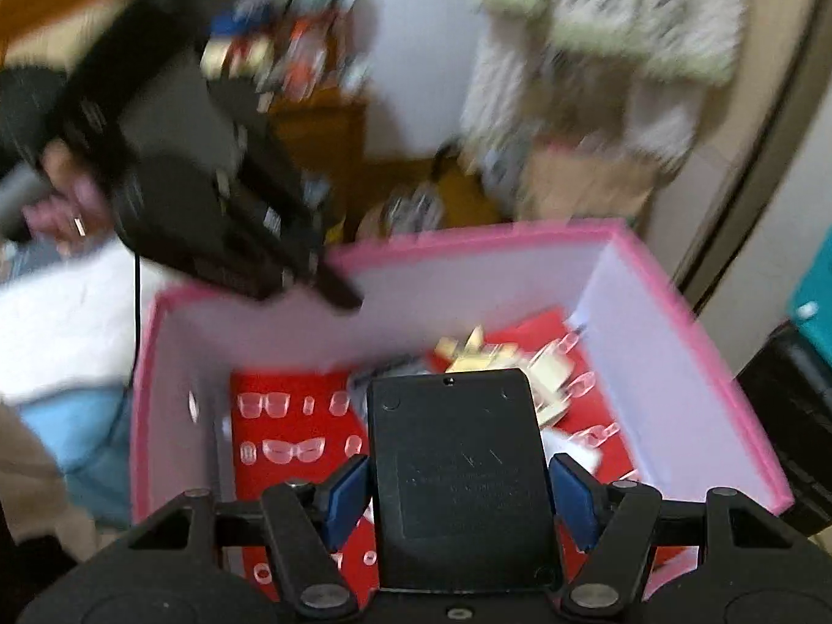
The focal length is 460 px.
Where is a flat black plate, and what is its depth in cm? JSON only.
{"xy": [460, 476], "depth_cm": 12.4}
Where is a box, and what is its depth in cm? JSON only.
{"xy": [698, 366], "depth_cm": 23.4}
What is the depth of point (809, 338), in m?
0.608
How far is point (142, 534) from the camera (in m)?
0.065
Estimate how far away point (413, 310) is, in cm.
29.1
